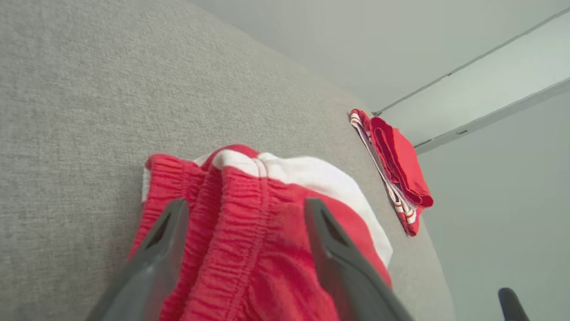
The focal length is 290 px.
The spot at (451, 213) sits 115.2 cm from the camera.
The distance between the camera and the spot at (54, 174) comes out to 11.4 cm.
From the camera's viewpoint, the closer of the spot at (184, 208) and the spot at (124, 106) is the spot at (184, 208).
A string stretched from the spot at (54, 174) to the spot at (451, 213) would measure 128.2 cm.
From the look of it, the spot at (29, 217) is 10.0 cm from the camera.
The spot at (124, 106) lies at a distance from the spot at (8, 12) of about 7.1 cm.
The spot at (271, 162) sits 12.4 cm from the camera.
